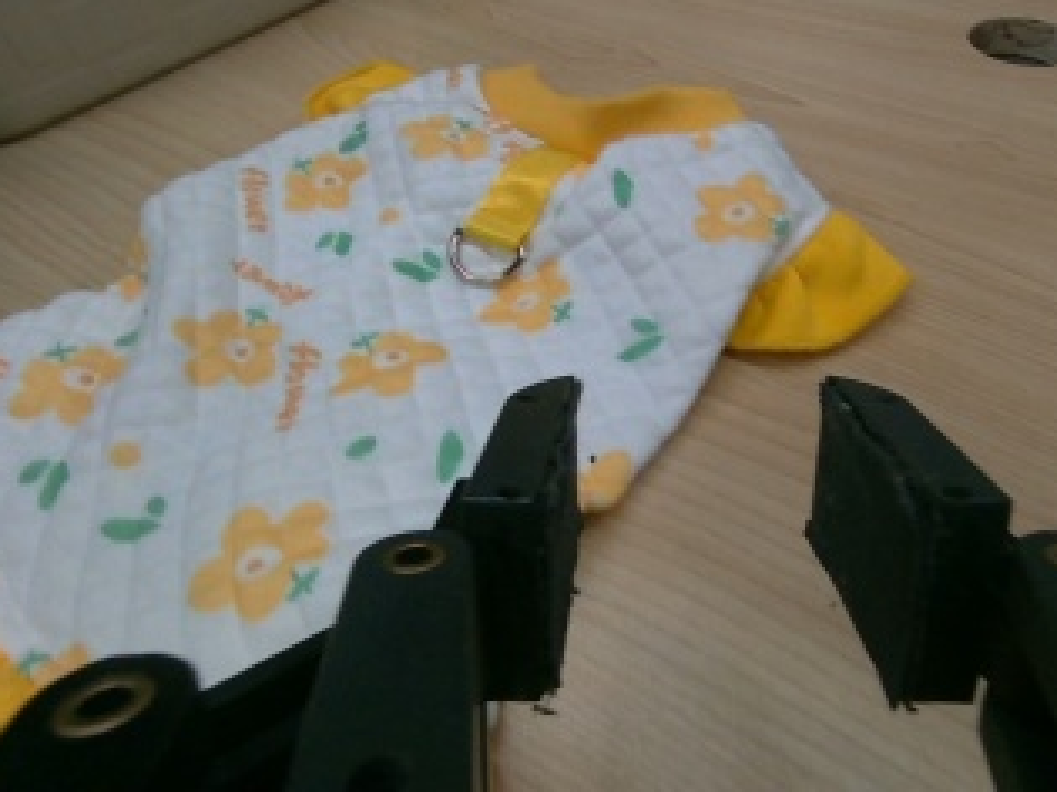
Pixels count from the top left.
Q1. Tell me the width of the yellow sleeve cuff at <843, 280> in the real world.
A1. 2.8 centimeters.

Q2. What is the distance between the camera and the yellow sleeve cuff at <843, 280>?
A2. 20.9 centimeters.

Q3. What's the distance to the quilted garment at <216, 421> from the camera position?
A3. 18.5 centimeters.

